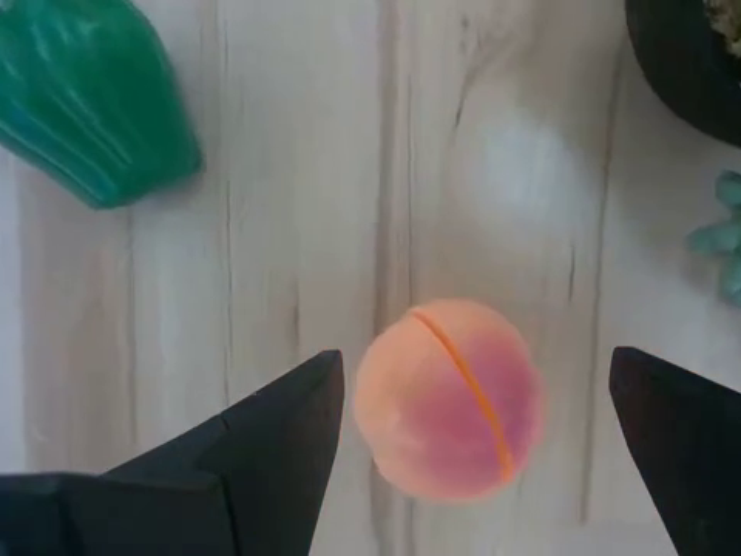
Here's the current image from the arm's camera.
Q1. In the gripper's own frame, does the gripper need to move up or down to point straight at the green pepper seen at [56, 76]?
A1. up

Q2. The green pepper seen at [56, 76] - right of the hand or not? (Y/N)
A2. N

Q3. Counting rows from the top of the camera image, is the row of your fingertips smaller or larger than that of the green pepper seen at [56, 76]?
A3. larger

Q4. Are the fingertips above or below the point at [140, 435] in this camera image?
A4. above

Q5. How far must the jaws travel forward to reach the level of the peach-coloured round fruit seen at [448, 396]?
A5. ~9 mm

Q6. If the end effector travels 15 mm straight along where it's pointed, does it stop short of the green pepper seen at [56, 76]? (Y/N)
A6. Y

